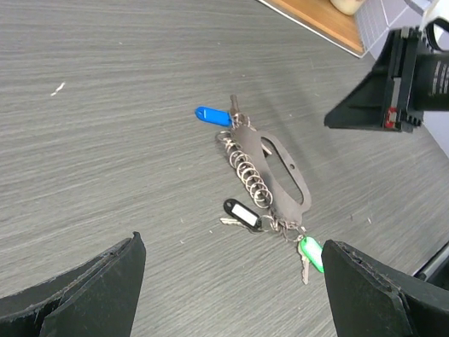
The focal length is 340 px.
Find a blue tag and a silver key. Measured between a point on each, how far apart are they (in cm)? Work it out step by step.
Blue tag: at (211, 115), depth ≈ 41.9 cm
Silver key: at (306, 262), depth ≈ 38.9 cm
Offset in the image plane ≈ 21.1 cm
Depth offset = 41.9 - 38.9 = 3.0 cm
Straight-line distance = √(offset in the image plane² + depth offset²) = √(21.1² + 3.0²) = 21.3 cm
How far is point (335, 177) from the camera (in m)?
0.49
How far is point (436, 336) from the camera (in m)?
0.07
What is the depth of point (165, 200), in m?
0.34
